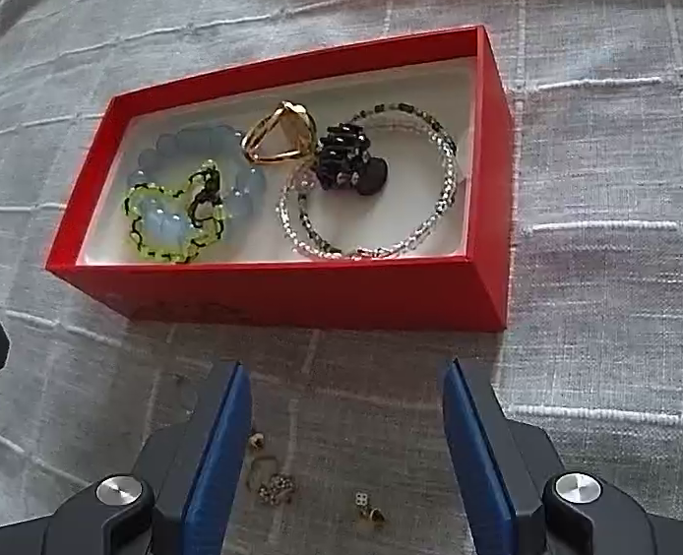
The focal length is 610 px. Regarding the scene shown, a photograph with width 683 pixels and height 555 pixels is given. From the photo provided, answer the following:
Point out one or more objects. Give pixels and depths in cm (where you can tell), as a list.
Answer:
- red box (305,297): 20.5 cm
- blue bead bracelet (188,143)
- beaded necklace (433,207)
- gold ring (281,135)

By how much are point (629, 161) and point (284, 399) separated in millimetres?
161

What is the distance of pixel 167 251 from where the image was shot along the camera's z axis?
0.756 feet

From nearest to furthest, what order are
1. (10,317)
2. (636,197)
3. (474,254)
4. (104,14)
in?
(474,254) < (636,197) < (10,317) < (104,14)

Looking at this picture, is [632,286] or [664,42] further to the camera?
[664,42]

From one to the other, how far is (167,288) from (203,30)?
214mm

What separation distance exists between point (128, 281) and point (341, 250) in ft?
0.28

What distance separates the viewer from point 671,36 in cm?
22.3

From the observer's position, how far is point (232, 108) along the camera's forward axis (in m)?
0.25

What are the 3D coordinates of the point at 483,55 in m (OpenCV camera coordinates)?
(0.047, -0.073, 0.188)

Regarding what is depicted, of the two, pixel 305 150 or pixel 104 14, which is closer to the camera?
pixel 305 150

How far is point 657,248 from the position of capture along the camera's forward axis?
0.20 m

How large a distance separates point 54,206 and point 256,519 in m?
0.23

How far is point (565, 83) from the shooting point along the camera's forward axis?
0.782ft

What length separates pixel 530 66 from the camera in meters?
0.25

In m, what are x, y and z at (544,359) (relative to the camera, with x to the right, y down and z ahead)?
(0.069, 0.029, 0.198)

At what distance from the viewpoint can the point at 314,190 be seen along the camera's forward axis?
8.56 inches

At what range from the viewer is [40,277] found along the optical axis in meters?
0.32
